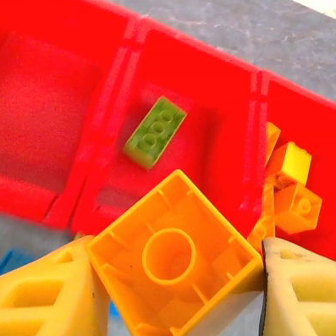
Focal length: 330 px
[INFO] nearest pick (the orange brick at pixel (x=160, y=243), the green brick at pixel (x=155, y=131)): orange brick
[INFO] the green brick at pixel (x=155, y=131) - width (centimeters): 3.1
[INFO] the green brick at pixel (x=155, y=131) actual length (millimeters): 69
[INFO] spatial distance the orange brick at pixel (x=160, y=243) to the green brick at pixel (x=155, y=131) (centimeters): 23.0
